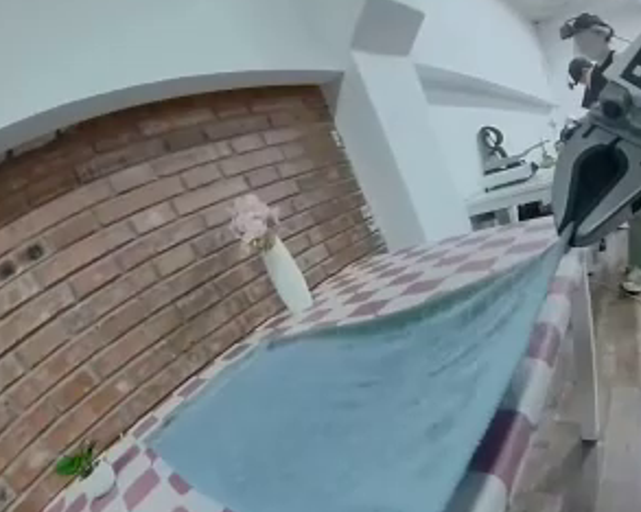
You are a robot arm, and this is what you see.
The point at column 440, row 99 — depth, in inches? 81.3 in.
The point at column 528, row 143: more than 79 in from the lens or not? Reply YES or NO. YES.
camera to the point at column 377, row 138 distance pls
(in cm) 126.6 cm.
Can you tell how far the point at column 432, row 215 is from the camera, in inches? 52.2 in.
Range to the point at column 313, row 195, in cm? 122.9 cm.
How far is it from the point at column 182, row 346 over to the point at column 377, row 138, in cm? 96.2 cm.
